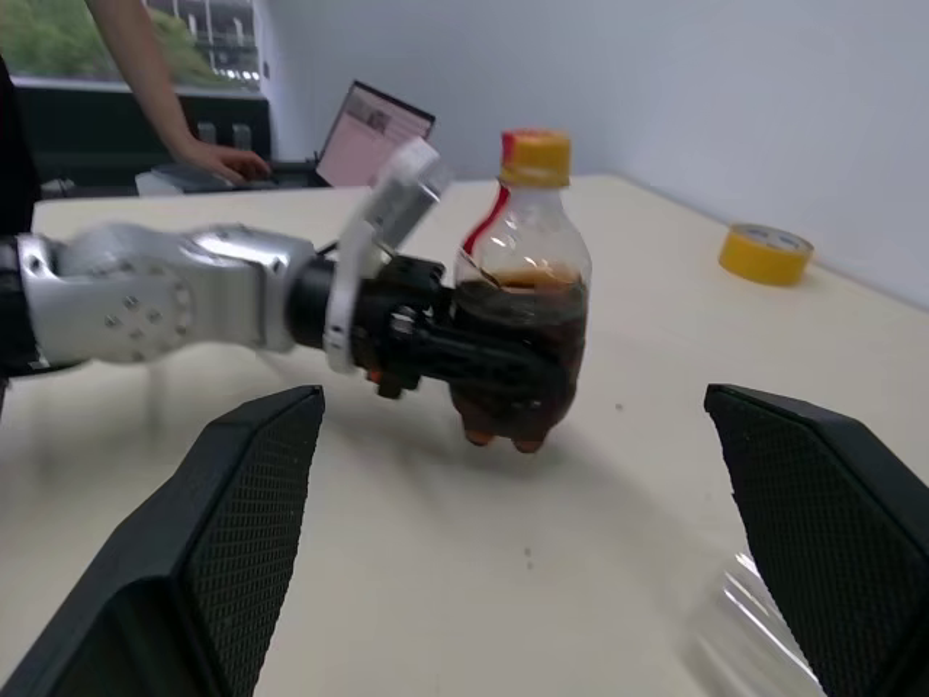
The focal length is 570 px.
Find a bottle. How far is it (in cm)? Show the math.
Pixel: (524, 260)
Edge pixels: (457, 284), (587, 295)
Size in the image = sqrt((587 - 457)**2 + (295 - 284)**2) = 130 px
Actual size ~ 6.0 cm
Distance from the camera = focal length * actual size / size in the image = 570 * 6.0 / 130 = 26.3 cm
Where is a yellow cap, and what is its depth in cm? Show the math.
Pixel: (537, 156)
Edge pixels: (503, 157), (570, 159)
Size in the image = sqrt((570 - 503)**2 + (159 - 157)**2) = 67 px
Actual size ~ 2.9 cm
Distance from the camera = focal length * actual size / size in the image = 570 * 2.9 / 67 = 24.7 cm
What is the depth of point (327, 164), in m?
1.036
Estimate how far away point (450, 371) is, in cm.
26.1
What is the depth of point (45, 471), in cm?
27.0
